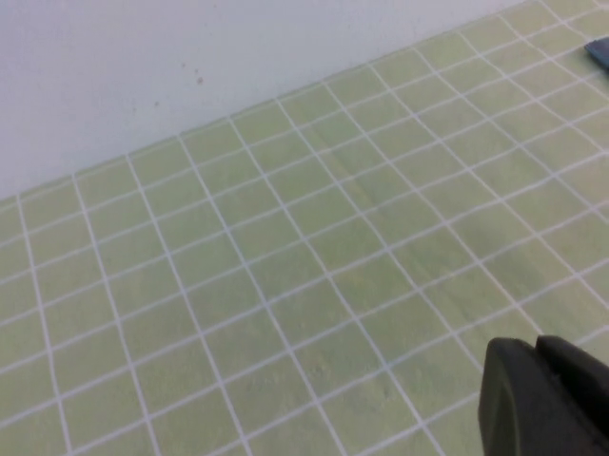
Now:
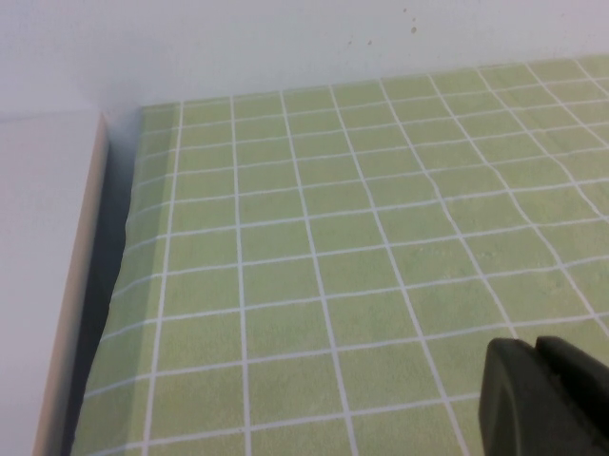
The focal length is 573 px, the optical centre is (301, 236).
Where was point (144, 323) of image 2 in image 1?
out of view
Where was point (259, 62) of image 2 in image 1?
[38, 153]
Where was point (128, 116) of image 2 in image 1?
out of view
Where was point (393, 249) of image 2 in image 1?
[227, 387]
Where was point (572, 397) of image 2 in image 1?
on the gripper
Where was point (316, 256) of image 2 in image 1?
[149, 420]
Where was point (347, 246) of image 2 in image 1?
[180, 396]
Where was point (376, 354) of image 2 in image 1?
out of view
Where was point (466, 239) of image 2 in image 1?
[296, 353]
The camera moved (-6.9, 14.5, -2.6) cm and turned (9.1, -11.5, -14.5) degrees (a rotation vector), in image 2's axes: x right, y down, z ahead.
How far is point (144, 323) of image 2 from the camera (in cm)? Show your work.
Same point in image 1: out of view, so can't triangulate
Depth ≈ 35.5 cm
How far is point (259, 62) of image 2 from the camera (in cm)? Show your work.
Same point in image 1: (38, 153)
Lens distortion: small
Without the rotation = (38, 153) rotated by (-9.1, 11.5, 14.5) degrees = (185, 202)
Disparity in y = 202 - 62 = 140 px
Pixels from centre = 202 - 236 = -34 px
Depth = (focal length · move down - pixels from centre · move ahead) / disparity = (573 · 14.5 - (-34) · (-2.6)) / 140 = (8308.5 - 88.4) / 140 = 8220.1 / 140 = 58.7 cm
